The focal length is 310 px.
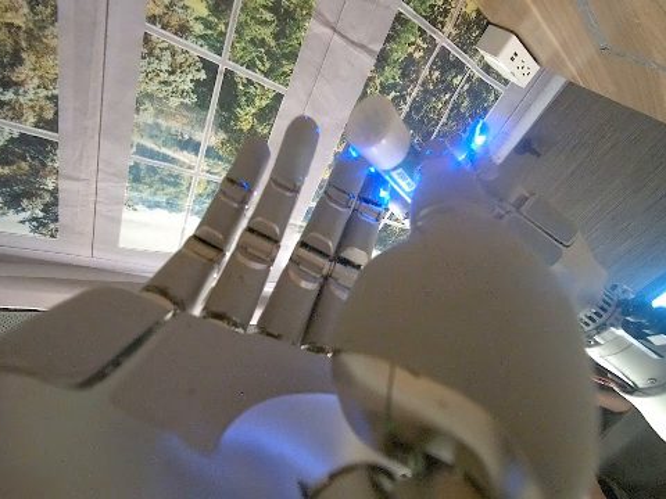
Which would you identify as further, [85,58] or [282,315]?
[85,58]

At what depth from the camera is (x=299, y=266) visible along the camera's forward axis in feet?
0.388

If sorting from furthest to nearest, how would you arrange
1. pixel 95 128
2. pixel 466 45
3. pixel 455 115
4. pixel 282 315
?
pixel 455 115 > pixel 466 45 > pixel 95 128 > pixel 282 315

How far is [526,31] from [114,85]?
2.313ft

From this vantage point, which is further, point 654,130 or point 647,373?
point 654,130

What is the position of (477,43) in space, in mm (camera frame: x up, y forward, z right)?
(400, 687, 303)

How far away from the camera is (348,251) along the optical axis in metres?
0.126

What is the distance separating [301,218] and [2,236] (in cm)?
57.4

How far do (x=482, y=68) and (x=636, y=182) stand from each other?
129.1cm

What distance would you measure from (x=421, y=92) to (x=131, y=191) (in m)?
0.625

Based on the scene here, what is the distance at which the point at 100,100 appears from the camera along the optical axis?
47.0 cm

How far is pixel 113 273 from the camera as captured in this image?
658mm

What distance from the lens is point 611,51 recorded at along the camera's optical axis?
18.43 inches

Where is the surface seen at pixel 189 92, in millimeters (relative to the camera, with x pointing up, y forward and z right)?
(242, 514, -241)

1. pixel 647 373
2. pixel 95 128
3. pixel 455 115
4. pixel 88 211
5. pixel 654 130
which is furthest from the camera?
pixel 654 130

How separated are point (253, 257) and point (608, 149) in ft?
6.632

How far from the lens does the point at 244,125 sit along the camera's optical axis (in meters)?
0.582

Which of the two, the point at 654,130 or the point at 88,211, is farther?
the point at 654,130

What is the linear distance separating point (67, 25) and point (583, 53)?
2.510 feet

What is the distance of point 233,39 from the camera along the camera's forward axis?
19.50 inches

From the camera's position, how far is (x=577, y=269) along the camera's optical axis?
265mm

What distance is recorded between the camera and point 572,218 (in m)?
1.662

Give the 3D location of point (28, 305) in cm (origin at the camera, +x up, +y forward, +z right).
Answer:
(-10.8, 60.3, -63.0)
